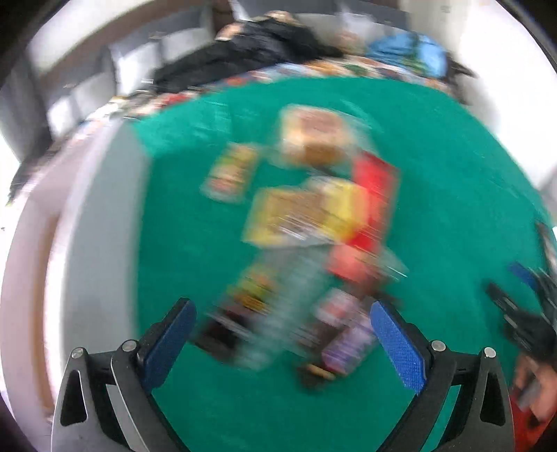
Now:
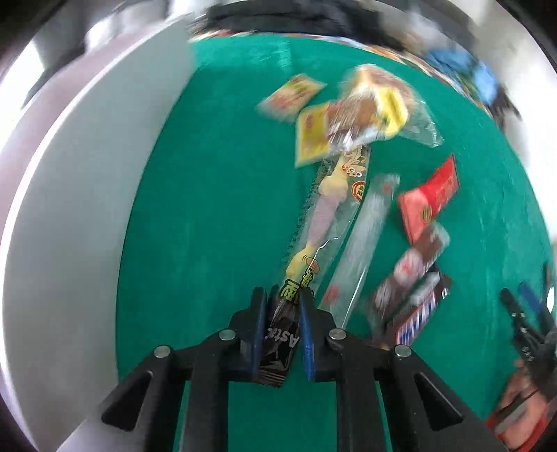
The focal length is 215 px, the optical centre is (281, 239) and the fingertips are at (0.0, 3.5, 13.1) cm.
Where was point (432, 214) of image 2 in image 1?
[376, 241]
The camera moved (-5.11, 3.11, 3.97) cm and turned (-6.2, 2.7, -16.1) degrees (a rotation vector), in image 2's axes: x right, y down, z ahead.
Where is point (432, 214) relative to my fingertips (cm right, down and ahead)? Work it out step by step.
In image 1: (376, 241)
Lens distortion: too large to triangulate
Estimated depth ≈ 15.0 cm
Right of the camera ≈ 12.9 cm
Down from the camera ≈ -2.1 cm
From the fingertips = (right, down, depth) − fingertips = (12.9, -2.1, 15.0) − (0.0, 3.5, 13.1) = (12.9, -5.6, 1.9) cm
Between the fingers? no
